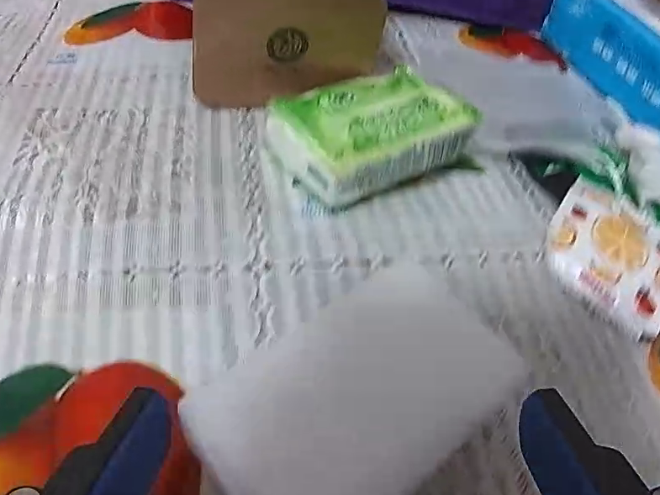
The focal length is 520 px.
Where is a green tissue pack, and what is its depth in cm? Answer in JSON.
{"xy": [371, 128], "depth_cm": 18.0}
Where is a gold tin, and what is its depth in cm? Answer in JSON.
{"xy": [287, 27], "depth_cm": 19.7}
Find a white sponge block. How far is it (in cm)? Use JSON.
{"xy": [354, 397], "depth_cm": 11.7}
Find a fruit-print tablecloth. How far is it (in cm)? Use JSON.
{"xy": [34, 195], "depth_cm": 17.0}
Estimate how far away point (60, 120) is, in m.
0.199
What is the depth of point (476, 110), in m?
0.200
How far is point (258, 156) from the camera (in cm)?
20.5
